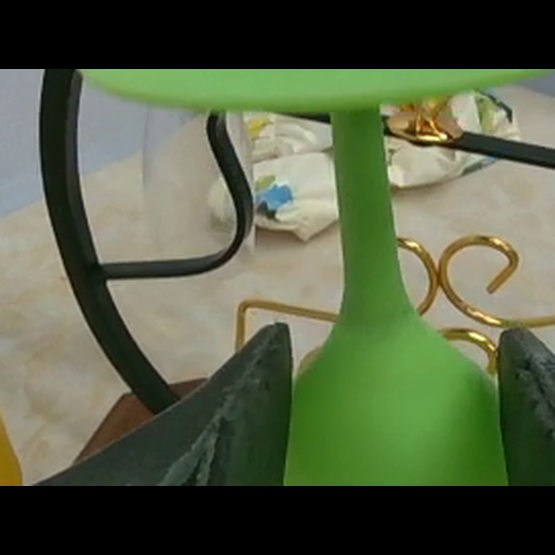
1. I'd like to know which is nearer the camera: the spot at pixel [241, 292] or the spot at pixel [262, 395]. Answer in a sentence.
That would be the spot at pixel [262, 395].
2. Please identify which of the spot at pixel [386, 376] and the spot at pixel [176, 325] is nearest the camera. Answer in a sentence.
The nearer one is the spot at pixel [386, 376].
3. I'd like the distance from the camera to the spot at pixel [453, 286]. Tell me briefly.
Somewhere near 513mm.
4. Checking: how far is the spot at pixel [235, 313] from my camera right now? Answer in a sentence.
The depth is 487mm.
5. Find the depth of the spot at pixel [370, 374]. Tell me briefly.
About 131mm.
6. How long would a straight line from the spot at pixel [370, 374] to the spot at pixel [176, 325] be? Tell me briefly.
Just about 355mm.
